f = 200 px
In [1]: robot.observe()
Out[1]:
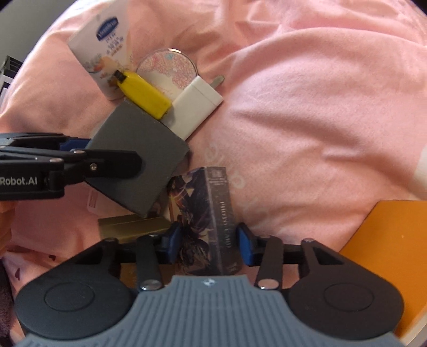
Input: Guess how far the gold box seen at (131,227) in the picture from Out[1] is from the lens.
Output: It's 14.3 cm away.
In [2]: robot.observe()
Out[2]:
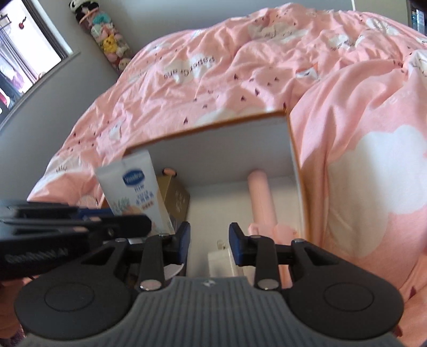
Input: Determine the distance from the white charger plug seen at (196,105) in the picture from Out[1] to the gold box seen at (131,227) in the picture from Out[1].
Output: I'd say 11.4 cm.
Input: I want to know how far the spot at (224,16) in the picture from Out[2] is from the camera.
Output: The camera is 140.0 cm from the spot at (224,16) in the picture from Out[2].
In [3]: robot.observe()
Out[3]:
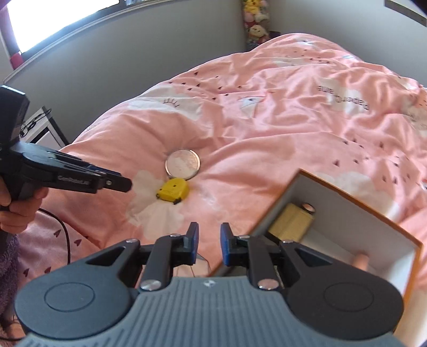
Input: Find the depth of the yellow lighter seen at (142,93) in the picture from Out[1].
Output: About 14.5 cm from the camera.
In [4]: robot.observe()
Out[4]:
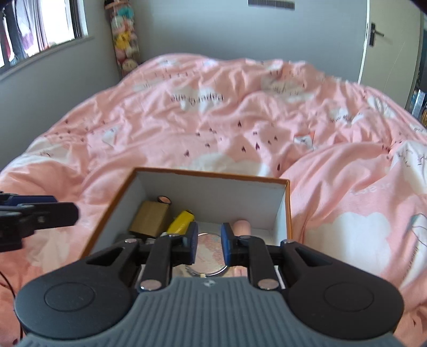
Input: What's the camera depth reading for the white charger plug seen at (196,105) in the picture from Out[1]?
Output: It's roughly 16.7 cm from the lens.
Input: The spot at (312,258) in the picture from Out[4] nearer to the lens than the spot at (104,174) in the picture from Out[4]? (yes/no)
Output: Yes
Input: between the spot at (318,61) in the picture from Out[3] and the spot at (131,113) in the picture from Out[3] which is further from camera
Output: The spot at (318,61) in the picture from Out[3] is farther.
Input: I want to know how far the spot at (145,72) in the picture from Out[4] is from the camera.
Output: About 88.3 cm.
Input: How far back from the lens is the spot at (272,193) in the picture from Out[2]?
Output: Around 26.1 cm.
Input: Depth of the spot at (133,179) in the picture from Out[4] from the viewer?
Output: It's about 27.3 cm away.
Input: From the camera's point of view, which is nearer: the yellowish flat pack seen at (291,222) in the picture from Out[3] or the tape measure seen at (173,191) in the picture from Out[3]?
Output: The yellowish flat pack sits closer.
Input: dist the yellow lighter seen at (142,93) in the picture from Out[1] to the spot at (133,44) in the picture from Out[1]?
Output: Roughly 8.0 cm in a straight line.
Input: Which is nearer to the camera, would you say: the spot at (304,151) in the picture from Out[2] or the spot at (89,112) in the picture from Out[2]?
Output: The spot at (304,151) in the picture from Out[2] is nearer.
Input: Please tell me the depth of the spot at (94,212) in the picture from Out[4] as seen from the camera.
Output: It's roughly 33.2 cm from the lens.
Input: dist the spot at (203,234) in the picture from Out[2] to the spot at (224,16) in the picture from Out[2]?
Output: The distance is about 195.1 cm.
